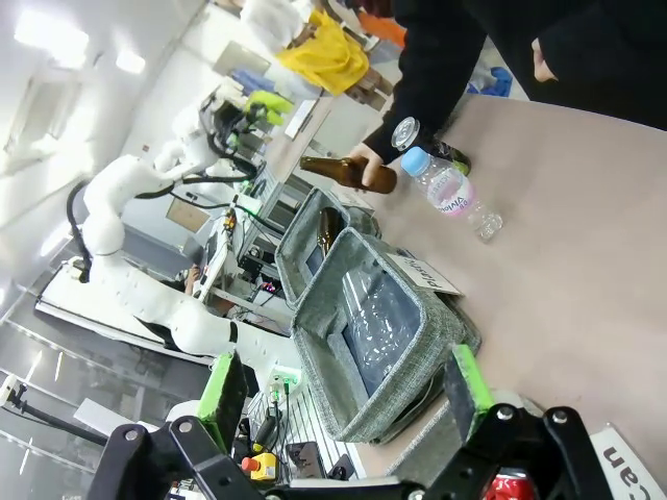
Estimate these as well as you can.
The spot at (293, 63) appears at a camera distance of 88.5 inches.
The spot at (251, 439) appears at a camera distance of 43.1 inches.
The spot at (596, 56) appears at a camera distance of 13.0 inches.
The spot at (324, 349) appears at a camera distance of 25.7 inches.
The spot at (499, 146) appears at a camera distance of 21.5 inches.
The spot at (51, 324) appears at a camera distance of 119.6 inches.
